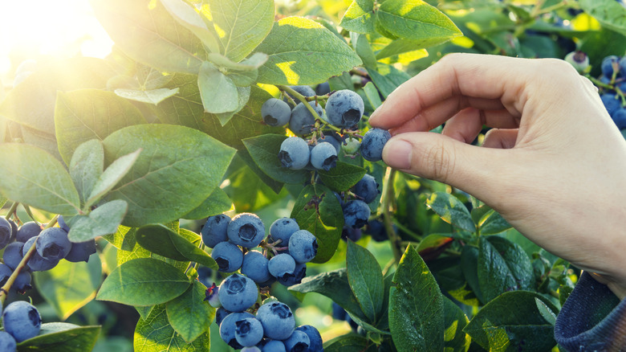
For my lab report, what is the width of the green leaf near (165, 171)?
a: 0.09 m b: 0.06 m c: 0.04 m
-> c
